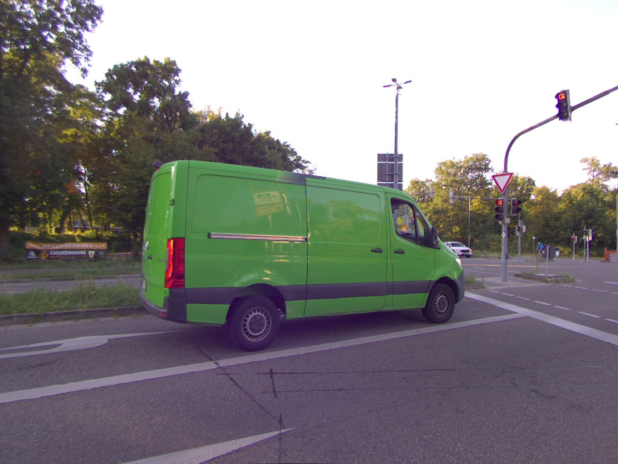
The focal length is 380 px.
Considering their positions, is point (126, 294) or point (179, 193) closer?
point (179, 193)

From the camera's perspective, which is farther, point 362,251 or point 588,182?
point 588,182

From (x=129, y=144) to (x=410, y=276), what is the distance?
25.5 metres

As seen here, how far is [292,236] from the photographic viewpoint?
5.24 meters

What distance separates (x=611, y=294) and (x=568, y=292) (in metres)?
1.08

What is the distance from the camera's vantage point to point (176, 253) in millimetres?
4381

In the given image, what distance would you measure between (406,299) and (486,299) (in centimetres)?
383

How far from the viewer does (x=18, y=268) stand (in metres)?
15.1

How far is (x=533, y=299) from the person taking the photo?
9411 millimetres

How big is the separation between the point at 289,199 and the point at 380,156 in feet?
95.4

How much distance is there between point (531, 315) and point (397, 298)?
3077mm

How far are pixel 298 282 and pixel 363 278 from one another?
1.20 meters

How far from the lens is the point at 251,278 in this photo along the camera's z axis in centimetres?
484

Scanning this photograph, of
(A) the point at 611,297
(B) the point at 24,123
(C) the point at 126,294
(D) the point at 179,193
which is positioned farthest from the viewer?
(B) the point at 24,123

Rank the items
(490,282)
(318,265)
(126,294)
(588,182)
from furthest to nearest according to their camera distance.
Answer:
(588,182), (490,282), (126,294), (318,265)

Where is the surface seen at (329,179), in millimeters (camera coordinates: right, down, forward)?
(304, -740, 5657)

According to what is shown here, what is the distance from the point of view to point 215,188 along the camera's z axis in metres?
4.69

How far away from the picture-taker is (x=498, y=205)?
78112 mm

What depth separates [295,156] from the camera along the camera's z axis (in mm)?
66391

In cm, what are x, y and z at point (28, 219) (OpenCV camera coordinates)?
(-1500, -64, 1986)

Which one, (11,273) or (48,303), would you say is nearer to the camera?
(48,303)

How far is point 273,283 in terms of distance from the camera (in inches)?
201

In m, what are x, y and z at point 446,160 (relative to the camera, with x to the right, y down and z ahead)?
(28.09, -14.02, 78.84)
